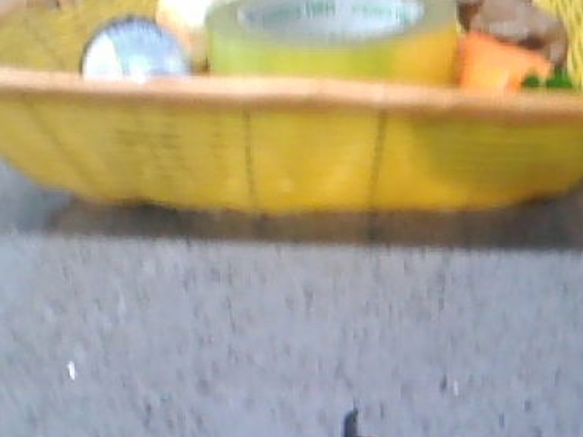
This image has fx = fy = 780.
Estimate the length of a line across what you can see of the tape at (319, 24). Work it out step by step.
True size ≈ 10.7 cm
Edge pixels: (206, 24), (456, 35)
Apparent size = sqrt((456 - 206)^2 + (35 - 24)^2) = 250 px
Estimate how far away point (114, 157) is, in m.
0.292
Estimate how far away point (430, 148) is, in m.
0.268
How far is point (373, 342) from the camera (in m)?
0.244
